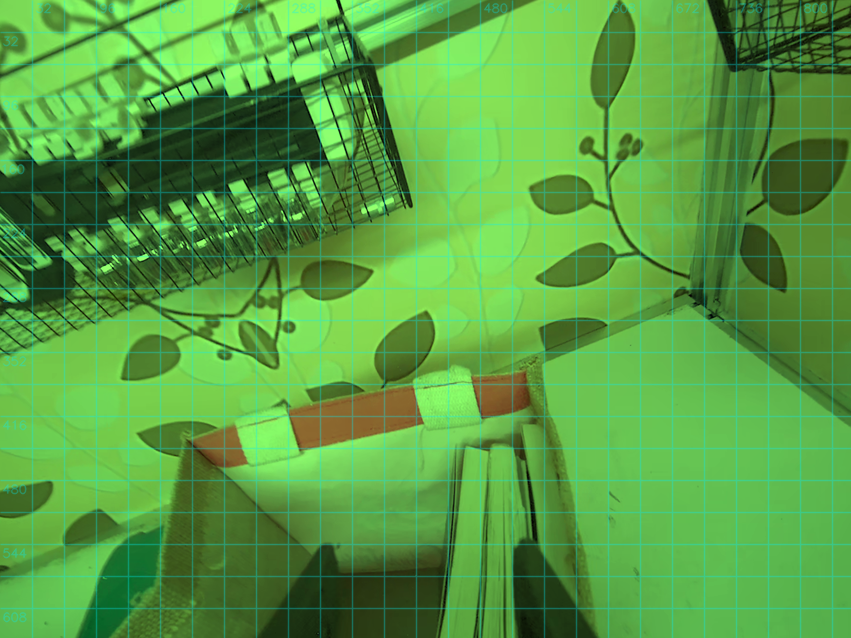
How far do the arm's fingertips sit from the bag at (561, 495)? 12 cm.
